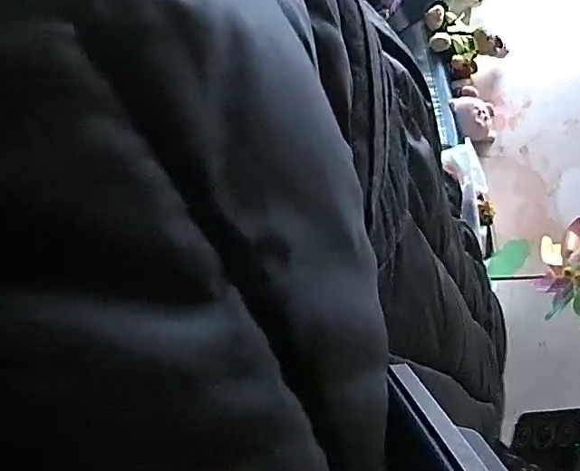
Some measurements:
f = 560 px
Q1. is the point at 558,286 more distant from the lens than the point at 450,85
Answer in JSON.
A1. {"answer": false}

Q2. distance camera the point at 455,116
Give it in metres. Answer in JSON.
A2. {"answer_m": 2.33}

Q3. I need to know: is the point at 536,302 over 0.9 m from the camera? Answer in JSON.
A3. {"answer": true}

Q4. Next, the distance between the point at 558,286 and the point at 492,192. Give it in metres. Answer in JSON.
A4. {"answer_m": 0.52}

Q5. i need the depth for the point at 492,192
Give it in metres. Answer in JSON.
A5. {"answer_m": 2.28}

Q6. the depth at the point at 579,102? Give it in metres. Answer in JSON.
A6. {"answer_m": 2.29}

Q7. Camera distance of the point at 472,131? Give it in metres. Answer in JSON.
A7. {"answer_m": 2.32}

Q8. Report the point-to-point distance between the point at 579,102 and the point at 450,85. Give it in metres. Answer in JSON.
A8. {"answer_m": 0.64}

